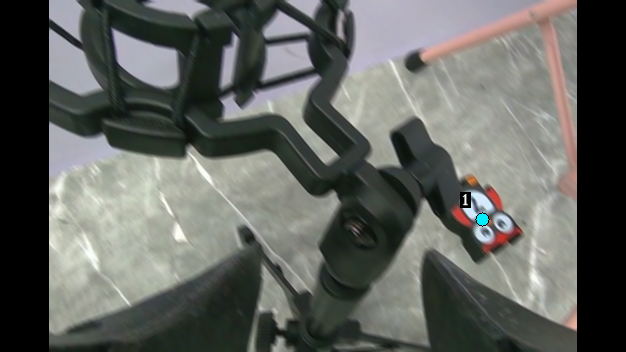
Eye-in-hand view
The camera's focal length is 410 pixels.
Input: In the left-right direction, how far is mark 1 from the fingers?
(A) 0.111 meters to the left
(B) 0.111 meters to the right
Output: B
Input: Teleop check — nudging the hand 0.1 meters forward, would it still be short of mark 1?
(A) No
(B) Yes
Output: B
